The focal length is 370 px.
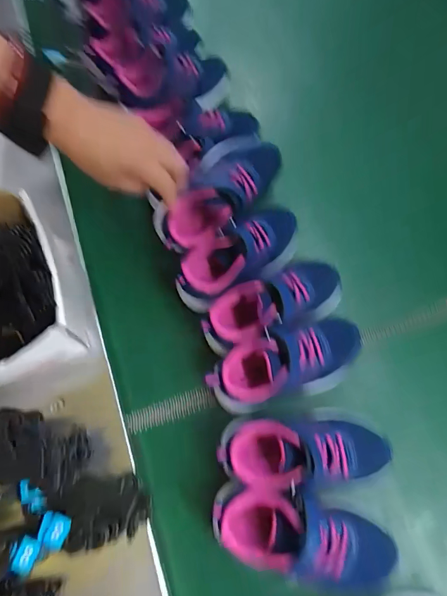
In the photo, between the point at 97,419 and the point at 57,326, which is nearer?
the point at 57,326

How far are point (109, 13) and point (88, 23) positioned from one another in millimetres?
48

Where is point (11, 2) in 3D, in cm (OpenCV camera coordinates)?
(-40.1, -56.0, 70.1)

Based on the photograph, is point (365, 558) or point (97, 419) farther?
point (97, 419)

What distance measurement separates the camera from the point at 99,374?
0.462 meters

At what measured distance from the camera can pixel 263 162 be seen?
451 millimetres

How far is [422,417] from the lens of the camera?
0.467 metres

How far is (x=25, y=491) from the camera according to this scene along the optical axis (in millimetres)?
352

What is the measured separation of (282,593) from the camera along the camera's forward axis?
14.60 inches

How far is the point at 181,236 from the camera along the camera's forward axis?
1.348 ft

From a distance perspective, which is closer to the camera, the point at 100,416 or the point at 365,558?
the point at 365,558

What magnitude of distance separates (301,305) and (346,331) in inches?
2.33

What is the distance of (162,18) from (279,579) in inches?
29.94

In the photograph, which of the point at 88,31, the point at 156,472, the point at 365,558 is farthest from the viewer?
the point at 88,31

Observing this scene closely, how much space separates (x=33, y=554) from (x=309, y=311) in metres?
0.359

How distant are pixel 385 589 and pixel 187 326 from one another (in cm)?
33.2

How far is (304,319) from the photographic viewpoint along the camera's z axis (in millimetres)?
426

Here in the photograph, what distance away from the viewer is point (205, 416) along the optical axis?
1.382 ft

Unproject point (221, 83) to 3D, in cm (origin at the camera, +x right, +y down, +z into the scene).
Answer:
(-0.2, -32.4, 56.0)

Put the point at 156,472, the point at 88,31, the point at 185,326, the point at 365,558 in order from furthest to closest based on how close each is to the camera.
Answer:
the point at 88,31 > the point at 185,326 > the point at 156,472 > the point at 365,558

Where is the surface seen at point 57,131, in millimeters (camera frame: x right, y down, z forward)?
(-144, -144, 320)

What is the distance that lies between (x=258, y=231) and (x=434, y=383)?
0.293 meters

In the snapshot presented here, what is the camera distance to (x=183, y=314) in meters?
0.456
